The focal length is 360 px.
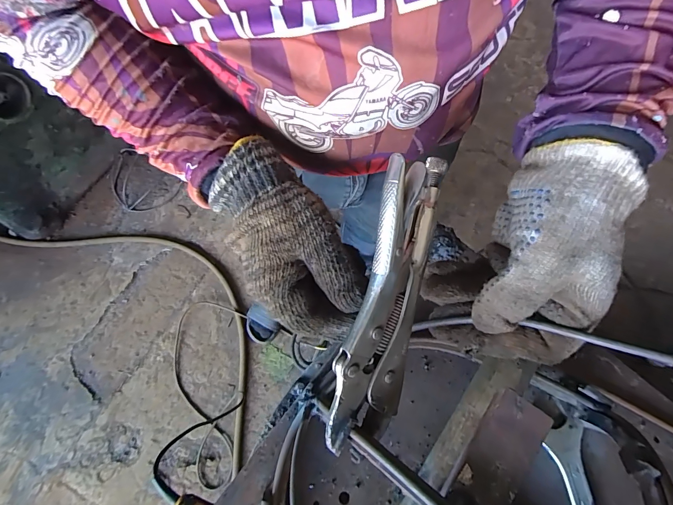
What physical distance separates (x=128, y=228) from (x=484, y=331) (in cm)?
132.1

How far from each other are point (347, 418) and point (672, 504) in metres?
0.17

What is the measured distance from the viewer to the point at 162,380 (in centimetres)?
108.0

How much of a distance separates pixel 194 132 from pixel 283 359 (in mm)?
948

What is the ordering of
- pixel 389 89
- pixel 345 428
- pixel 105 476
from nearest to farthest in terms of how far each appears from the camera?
pixel 345 428
pixel 389 89
pixel 105 476

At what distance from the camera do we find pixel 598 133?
0.21 meters

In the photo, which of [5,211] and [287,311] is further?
[5,211]

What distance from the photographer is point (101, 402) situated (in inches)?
41.69

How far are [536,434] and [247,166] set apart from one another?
0.810 ft

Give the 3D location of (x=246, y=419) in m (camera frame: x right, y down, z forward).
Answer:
(-0.263, 0.489, 1.049)

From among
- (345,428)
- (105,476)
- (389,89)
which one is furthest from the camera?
(105,476)

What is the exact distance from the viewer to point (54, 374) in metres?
1.07

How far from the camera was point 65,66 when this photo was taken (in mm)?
249

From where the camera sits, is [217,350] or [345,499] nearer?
[345,499]

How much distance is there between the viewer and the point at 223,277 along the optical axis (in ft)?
3.89

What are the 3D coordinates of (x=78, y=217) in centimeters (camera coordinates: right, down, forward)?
(-90.4, -12.2, 125.6)

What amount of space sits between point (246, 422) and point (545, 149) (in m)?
1.06

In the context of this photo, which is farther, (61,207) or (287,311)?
(61,207)

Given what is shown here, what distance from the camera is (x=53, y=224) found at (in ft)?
4.03

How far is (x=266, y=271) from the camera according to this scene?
257 millimetres

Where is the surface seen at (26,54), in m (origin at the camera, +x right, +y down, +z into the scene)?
(-0.212, -0.135, 0.245)

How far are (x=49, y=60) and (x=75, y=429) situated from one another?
45.37 inches

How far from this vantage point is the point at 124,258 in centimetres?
120.0
